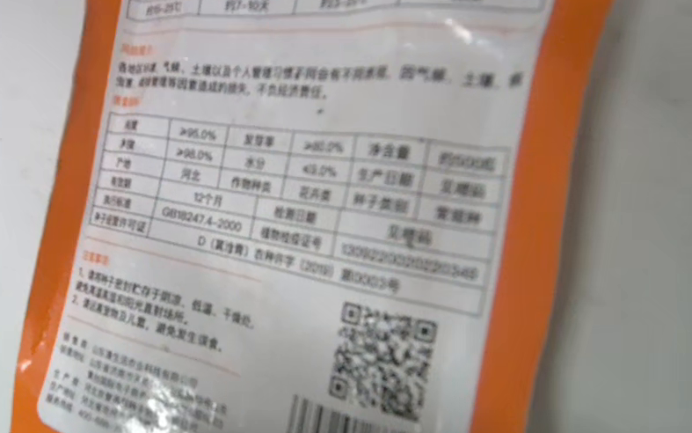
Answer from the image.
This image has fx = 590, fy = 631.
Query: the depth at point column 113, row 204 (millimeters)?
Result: 130 millimeters
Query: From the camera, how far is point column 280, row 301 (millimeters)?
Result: 117 millimeters
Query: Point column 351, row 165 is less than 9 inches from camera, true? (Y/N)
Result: Y
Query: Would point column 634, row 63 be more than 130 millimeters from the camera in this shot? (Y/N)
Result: N
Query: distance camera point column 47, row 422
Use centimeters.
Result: 12.8 centimeters
